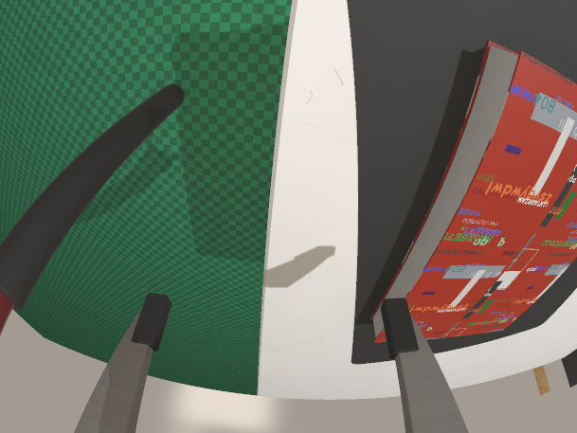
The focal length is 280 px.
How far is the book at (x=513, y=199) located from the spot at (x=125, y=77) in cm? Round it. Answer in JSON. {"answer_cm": 108}
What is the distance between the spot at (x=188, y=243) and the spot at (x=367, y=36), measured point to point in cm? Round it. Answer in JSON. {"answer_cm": 138}
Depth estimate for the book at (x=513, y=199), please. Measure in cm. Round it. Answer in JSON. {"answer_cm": 10}
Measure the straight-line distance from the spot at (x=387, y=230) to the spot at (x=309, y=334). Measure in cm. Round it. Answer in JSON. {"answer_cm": 14}
